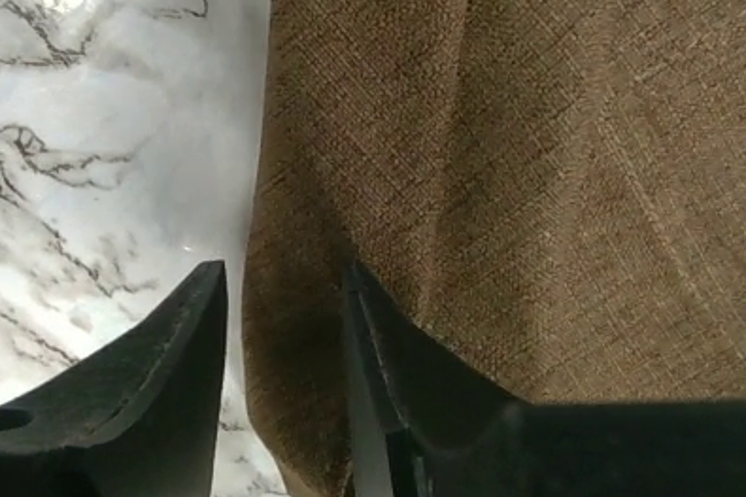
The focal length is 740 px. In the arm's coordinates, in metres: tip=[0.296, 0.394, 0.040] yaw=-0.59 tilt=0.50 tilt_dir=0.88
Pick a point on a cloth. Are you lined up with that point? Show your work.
Cloth: at (592, 78)
Spot straight below the gripper: (282, 261)
Offset right in the picture: about 0.060 m
Offset up in the picture: about 0.039 m
Picture right, in the arm's axes = (cos(yaw), sin(yaw)) = (cos(-0.59), sin(-0.59)) = (0.831, -0.556)
Picture up, in the arm's axes = (-sin(yaw), cos(yaw)) = (0.556, 0.831)
Move = offset right * picture right + offset up * picture up = 0.060 * (0.831, -0.556) + 0.039 * (0.556, 0.831) = (0.072, -0.001) m
Target = tip + move = (0.296, 0.394) + (0.072, -0.001) = (0.368, 0.393) m
Distance to move = sqrt(0.072^2 + (-0.001)^2) = 0.072 m
Lined up (within 0.02 m)? 0.072 >= 0.02, so no
